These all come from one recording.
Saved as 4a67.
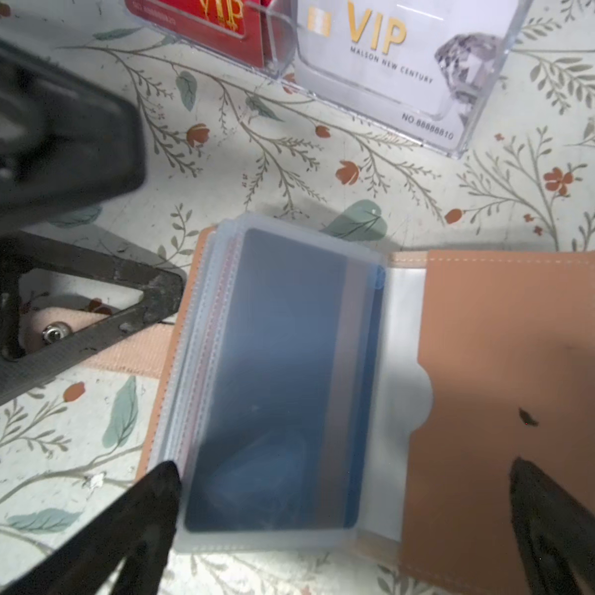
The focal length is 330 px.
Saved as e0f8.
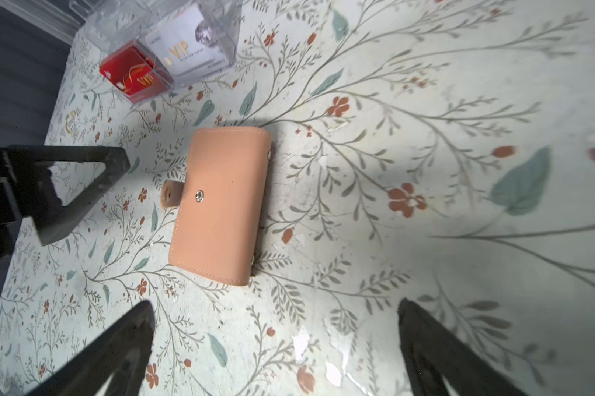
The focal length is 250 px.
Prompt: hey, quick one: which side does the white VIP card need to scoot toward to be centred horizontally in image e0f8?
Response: Right.

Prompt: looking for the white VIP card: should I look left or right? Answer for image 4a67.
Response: Right.

